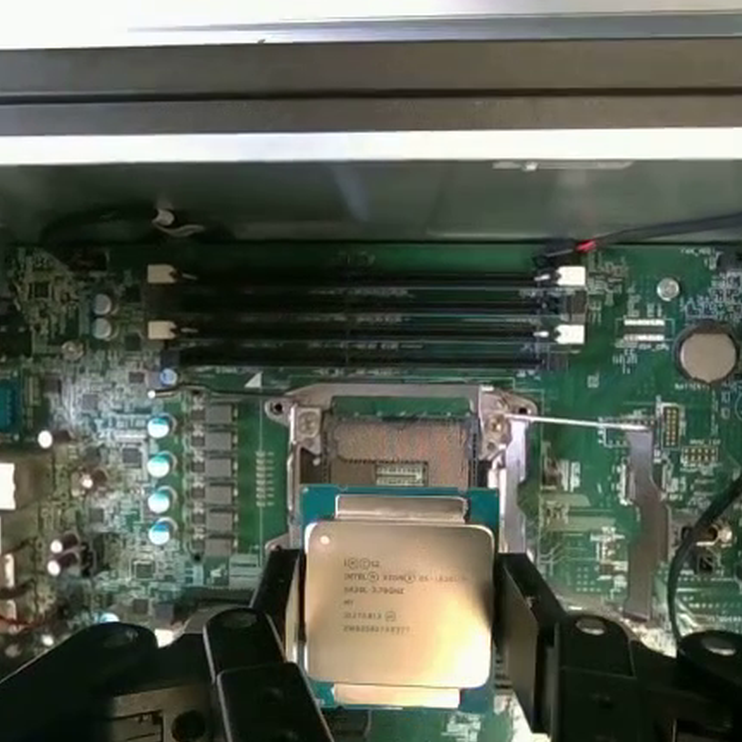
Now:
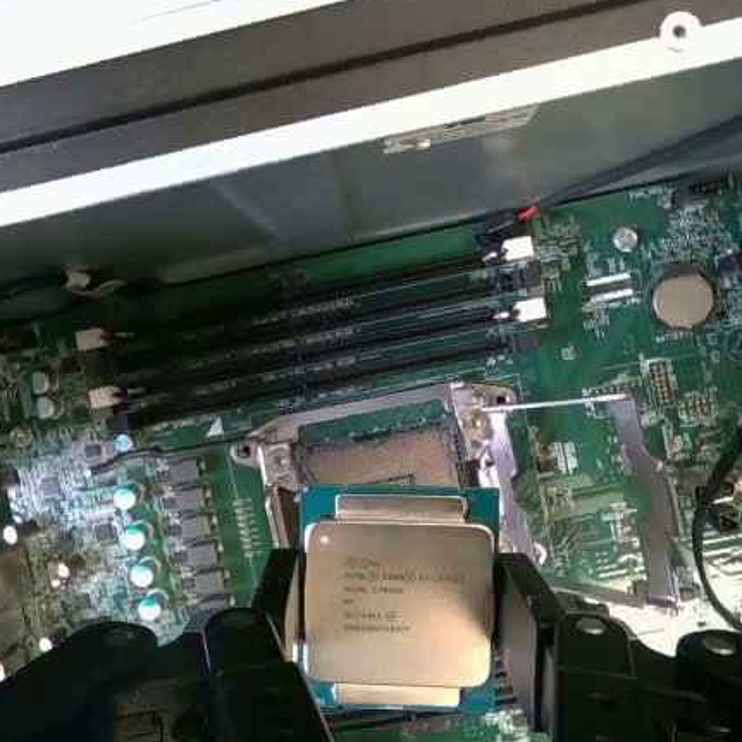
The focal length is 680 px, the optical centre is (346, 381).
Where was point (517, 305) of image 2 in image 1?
[558, 328]
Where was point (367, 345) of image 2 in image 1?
[411, 334]
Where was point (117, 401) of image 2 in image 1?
[172, 337]
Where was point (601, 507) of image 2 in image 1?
[592, 527]
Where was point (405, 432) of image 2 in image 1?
[429, 422]
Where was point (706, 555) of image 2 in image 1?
[679, 590]
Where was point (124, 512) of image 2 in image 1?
[153, 440]
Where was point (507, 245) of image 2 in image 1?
[561, 271]
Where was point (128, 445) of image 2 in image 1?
[172, 379]
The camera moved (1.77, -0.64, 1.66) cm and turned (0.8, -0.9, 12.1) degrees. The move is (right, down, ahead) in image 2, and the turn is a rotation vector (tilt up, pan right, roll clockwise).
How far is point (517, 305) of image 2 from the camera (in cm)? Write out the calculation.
In image 1: (558, 328)
Lens distortion: small
Without the rotation = (558, 328) rotated by (-0.8, 0.9, -12.1) degrees = (554, 293)
Parallax in x = 554 − 517 = 37 px
Pixels from centre = 554 − 346 = 208 px
Depth = (focal length × move right − pixels from centre × move ahead) ÷ parallax = (680 × 1.77 − 208 × 1.66) ÷ 37 = (1203.6 − 345.28) ÷ 37 = 858.32 ÷ 37 = 23.2 cm
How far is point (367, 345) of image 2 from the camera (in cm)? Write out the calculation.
In image 1: (411, 334)
Lens distortion: small
Without the rotation = (411, 334) rotated by (-0.8, 0.9, -12.1) degrees = (411, 330)
Parallax in x = 411 − 367 = 44 px
Pixels from centre = 411 − 346 = 65 px
Depth = (focal length × move right − pixels from centre × move ahead) ÷ parallax = (680 × 1.77 − 65 × 1.66) ÷ 44 = (1203.6 − 107.9) ÷ 44 = 1095.7 ÷ 44 = 24.9 cm
